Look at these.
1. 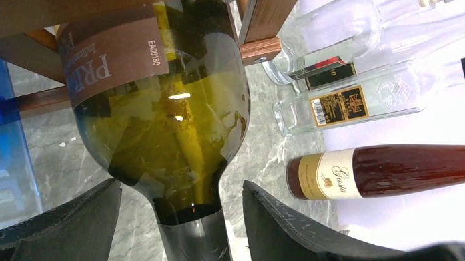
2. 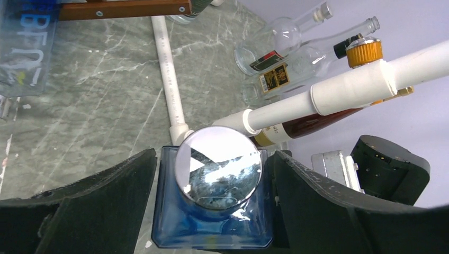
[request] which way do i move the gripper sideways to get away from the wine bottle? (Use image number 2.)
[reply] Left.
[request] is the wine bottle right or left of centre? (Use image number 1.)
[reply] Left.
